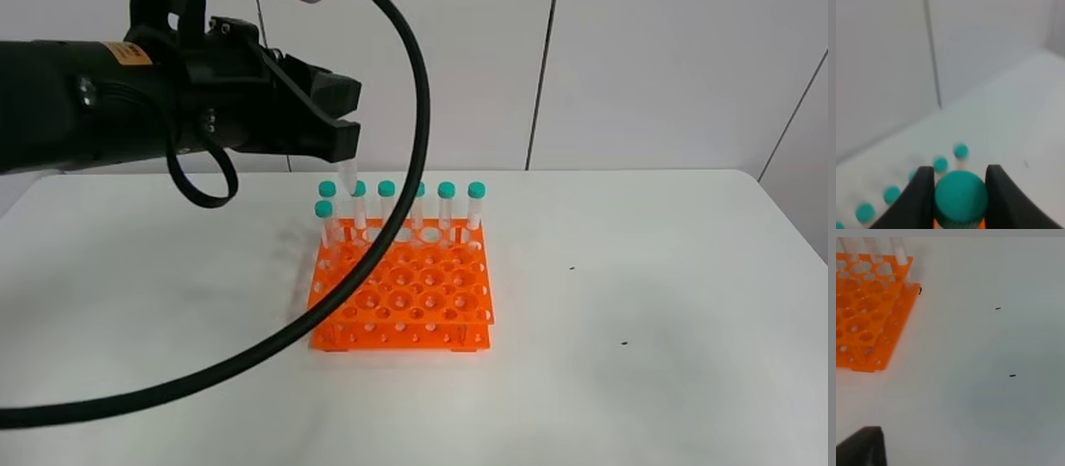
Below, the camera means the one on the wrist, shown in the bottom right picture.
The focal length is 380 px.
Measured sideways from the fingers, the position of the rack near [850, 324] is 18.9 centimeters to the left.
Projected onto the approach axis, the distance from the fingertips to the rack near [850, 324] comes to 33.8 centimeters.
